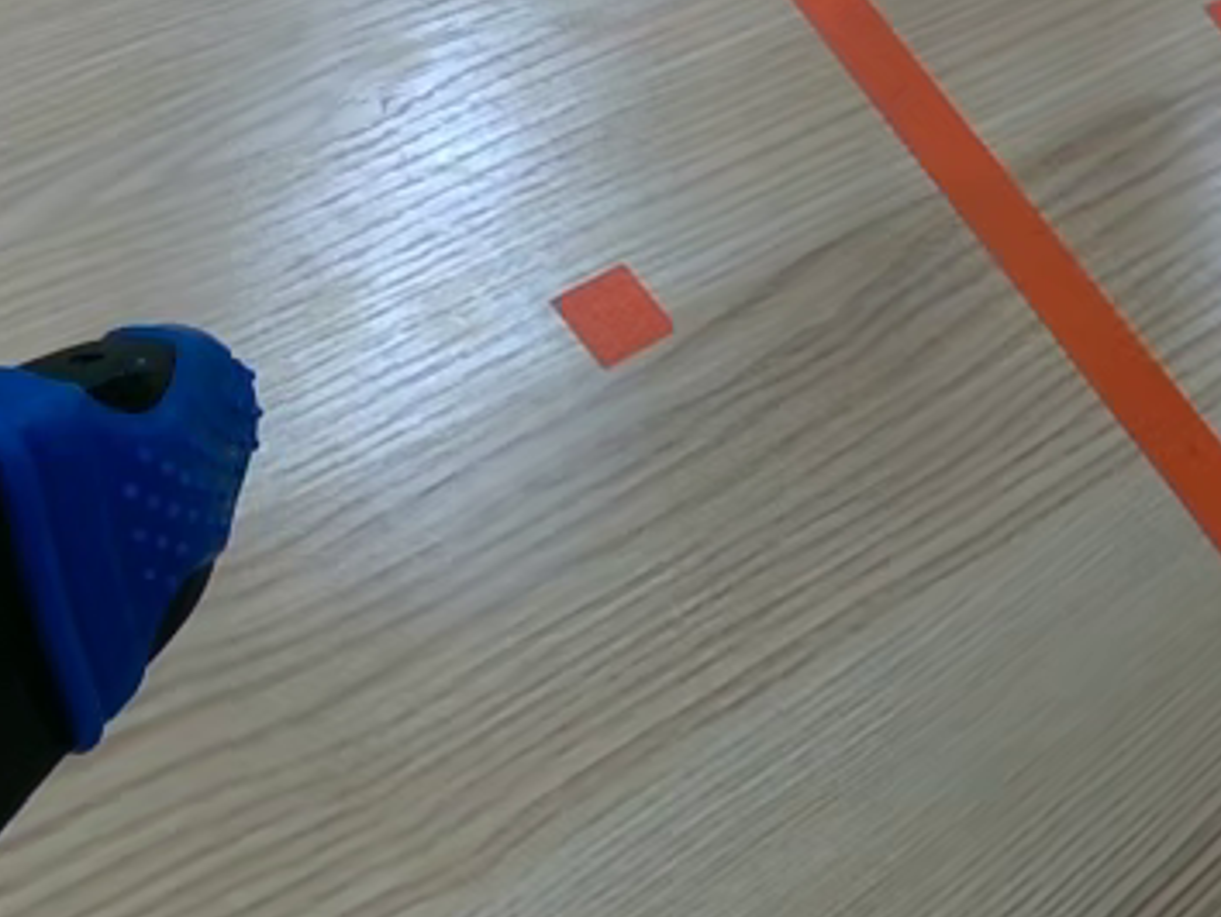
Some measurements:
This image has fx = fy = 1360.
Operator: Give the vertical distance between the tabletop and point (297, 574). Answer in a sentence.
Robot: Its height is 0 mm.
